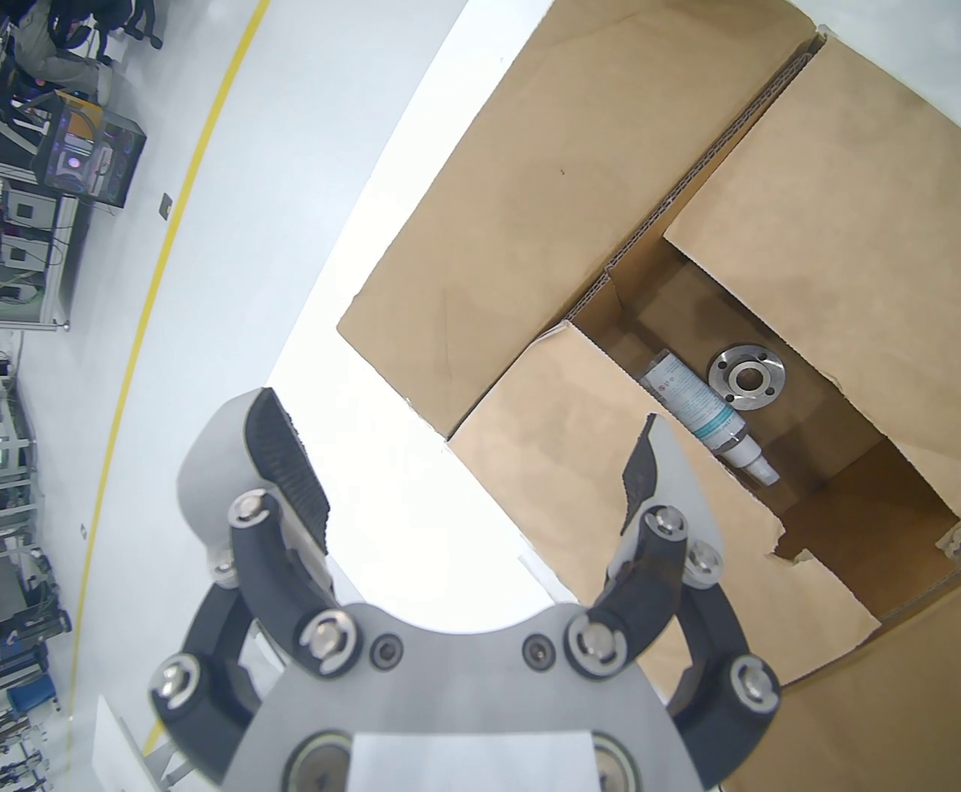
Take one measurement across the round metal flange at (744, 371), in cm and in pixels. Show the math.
True span ≈ 5.9 cm
Endpoints: (724, 351), (773, 401)
Span in pixels = sqrt((773 - 724)^2 + (401 - 351)^2) = 70 px
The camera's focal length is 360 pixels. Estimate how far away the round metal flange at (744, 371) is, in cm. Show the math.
Depth = focal length * true span / span in pixels = 360 * 5.9 / 70 = 30.3 cm
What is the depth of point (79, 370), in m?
2.389
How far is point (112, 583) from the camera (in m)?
2.414
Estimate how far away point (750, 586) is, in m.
0.181
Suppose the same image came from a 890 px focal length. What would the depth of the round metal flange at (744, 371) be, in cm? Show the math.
Depth = focal length * true span / span in pixels = 890 * 5.9 / 70 = 75.0 cm
